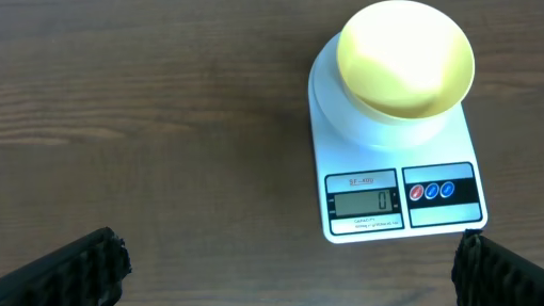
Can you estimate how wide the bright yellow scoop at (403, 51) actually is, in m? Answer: 0.117
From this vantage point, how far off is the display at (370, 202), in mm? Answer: 320
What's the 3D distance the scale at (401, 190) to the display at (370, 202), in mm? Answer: 31
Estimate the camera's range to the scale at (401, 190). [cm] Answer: 32.2
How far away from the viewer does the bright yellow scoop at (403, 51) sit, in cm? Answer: 34.0
